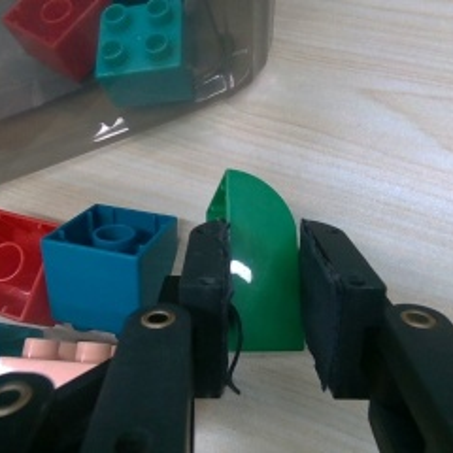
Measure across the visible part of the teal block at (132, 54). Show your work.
Real span ≈ 3.2 cm
Edges: (97, 58), (185, 49)
Span in the image = sqrt((185 - 97)^2 + (58 - 49)^2) = 88 px
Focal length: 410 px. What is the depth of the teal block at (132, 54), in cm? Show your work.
Depth = focal length * real span / span in the image = 410 * 3.2 / 88 = 14.9 cm
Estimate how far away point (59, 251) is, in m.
0.12
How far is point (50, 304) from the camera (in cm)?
13.1
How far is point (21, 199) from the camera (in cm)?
16.3
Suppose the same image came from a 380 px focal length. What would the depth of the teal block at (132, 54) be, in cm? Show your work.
Depth = focal length * real span / span in the image = 380 * 3.2 / 88 = 13.8 cm
